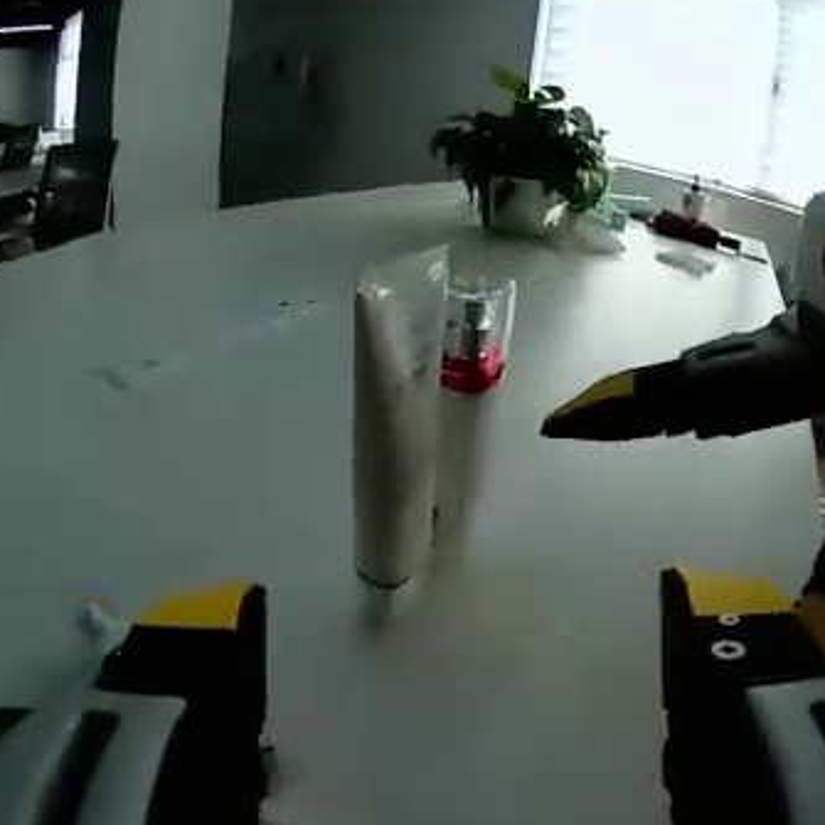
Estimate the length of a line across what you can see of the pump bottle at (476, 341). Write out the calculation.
Real span: about 5.1 cm
Endpoints: (473, 393), (481, 283)
Span in pixels = sqrt((481 - 473)^2 + (393 - 283)^2) = 110 px
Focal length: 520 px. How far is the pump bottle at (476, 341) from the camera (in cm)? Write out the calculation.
Distance = focal length * real span / span in pixels = 520 * 5.1 / 110 = 24.1 cm
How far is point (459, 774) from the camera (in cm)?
16.6
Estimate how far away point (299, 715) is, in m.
0.18
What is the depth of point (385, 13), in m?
2.61
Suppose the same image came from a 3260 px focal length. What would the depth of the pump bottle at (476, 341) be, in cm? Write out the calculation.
Distance = focal length * real span / span in pixels = 3260 * 5.1 / 110 = 151.1 cm
